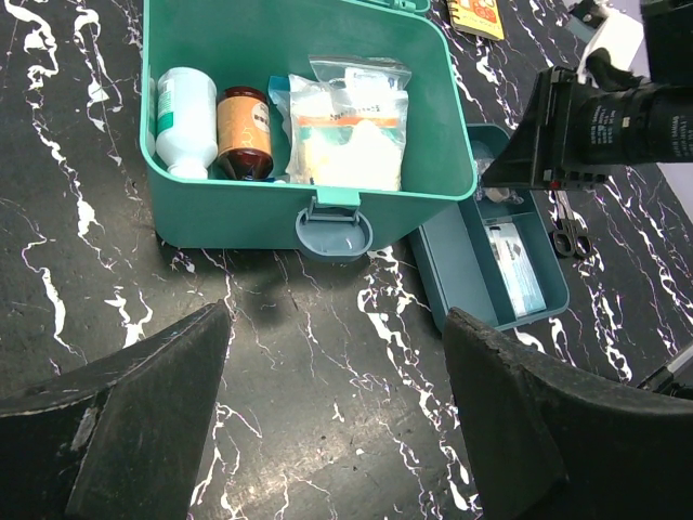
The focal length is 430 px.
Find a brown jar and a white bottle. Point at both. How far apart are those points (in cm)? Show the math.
Brown jar: at (244, 132), depth ≈ 33.0 cm
White bottle: at (184, 119), depth ≈ 31.4 cm
Offset across the image ≈ 4.1 cm
Depth offset = 33.0 − 31.4 = 1.6 cm
Straight-line distance = √(offset across the image² + depth offset²) = √(4.1² + 1.6²) = 4.4 cm
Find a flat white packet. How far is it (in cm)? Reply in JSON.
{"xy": [514, 271], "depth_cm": 43.8}
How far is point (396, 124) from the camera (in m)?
0.333
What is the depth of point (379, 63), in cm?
35.3
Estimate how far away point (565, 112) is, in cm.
34.4
